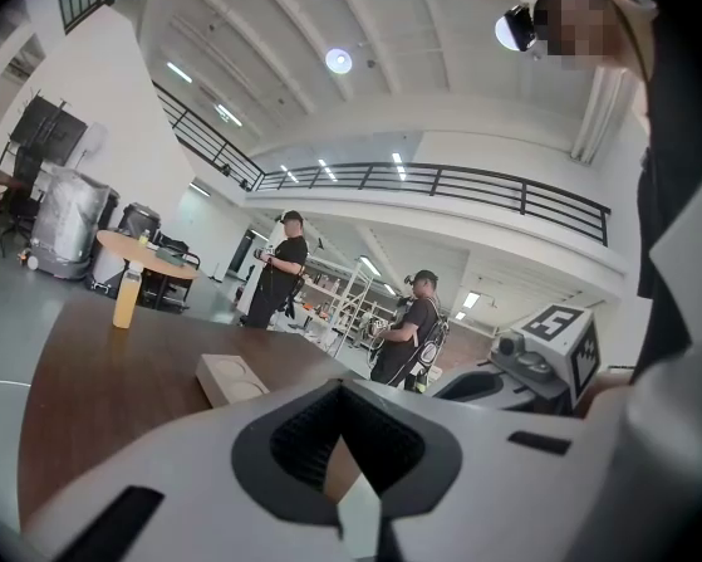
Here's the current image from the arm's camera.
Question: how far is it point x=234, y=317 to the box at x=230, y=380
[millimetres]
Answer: It comes to 3175 millimetres.

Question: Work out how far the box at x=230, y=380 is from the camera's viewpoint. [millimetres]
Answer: The camera is 355 millimetres from the box at x=230, y=380.

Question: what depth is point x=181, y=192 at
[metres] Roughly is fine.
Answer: The depth is 2.53 metres.

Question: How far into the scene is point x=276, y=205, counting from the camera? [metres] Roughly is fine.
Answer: Around 3.95 metres.

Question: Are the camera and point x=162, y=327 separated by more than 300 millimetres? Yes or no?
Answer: Yes

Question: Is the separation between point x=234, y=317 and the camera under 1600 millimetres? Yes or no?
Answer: No

